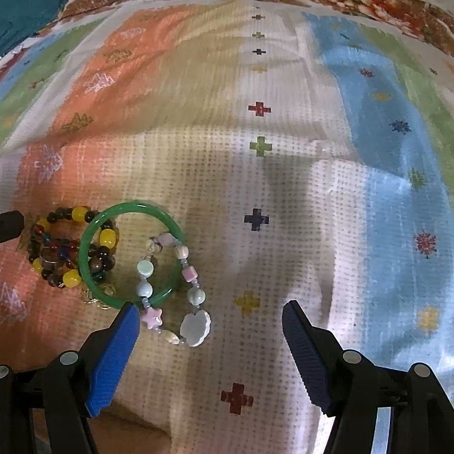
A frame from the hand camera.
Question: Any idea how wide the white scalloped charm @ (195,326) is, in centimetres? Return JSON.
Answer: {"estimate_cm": 1.7}

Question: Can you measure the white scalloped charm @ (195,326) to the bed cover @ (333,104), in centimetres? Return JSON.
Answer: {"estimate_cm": 22.8}

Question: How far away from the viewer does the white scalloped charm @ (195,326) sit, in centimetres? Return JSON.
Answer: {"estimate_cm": 14.7}

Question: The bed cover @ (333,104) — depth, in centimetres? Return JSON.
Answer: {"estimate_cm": 20.3}

